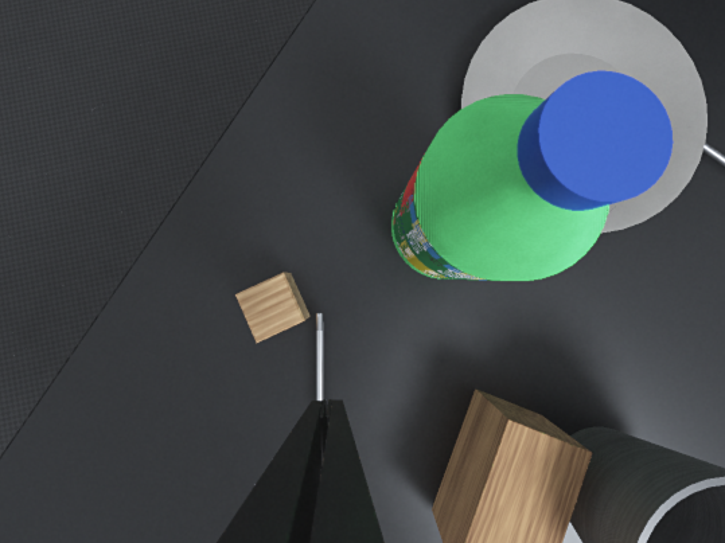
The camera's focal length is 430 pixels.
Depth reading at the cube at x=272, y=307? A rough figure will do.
24 cm

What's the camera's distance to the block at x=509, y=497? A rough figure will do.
21 cm

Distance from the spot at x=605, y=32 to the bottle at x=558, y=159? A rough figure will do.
24 cm

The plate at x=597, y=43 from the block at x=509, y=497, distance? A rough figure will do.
27 cm

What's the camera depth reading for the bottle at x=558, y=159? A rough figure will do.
9 cm

